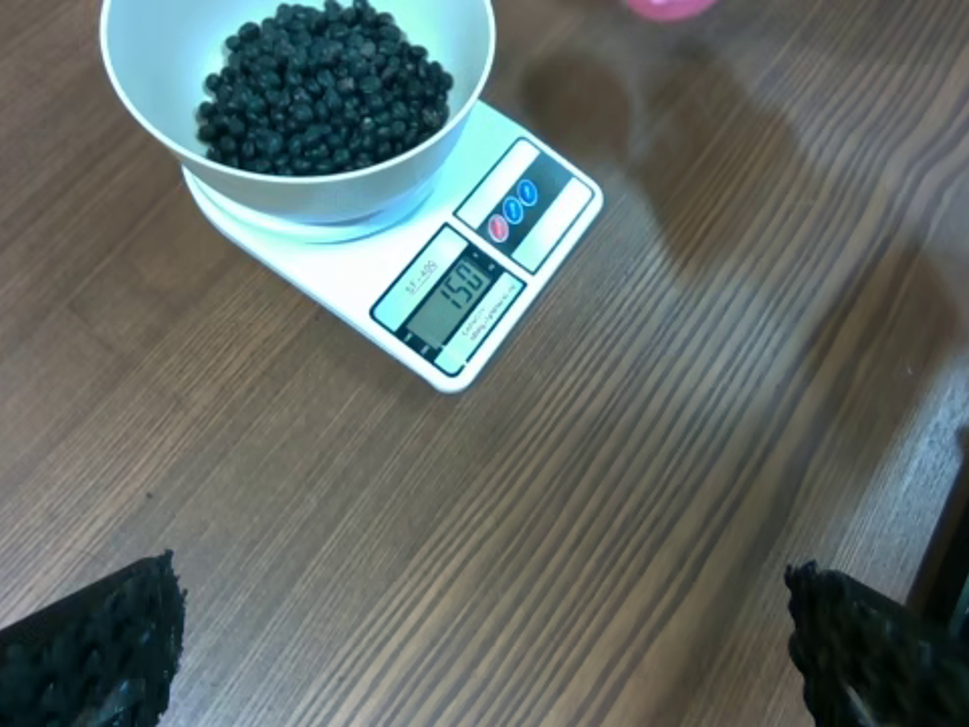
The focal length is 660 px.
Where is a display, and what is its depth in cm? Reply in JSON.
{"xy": [455, 295], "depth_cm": 34.0}
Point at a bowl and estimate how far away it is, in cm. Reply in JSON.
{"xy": [164, 37], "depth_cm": 30.5}
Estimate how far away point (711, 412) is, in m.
0.357
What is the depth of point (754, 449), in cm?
35.3
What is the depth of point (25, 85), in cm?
37.1
